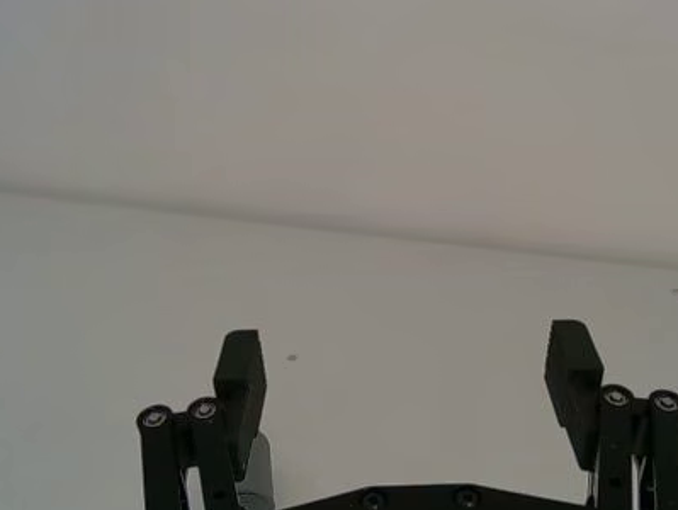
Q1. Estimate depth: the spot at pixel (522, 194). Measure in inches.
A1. Looks like 18.5 inches.

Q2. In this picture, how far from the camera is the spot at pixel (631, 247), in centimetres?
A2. Its depth is about 46.6 centimetres.

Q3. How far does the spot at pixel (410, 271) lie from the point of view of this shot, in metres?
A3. Somewhere near 0.449 metres.

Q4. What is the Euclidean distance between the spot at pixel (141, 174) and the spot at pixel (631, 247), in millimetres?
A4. Best guess: 385 millimetres.

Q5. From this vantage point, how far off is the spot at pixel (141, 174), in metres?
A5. The camera is 0.555 metres from the spot at pixel (141, 174).

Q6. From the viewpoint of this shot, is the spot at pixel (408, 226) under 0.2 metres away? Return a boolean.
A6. false

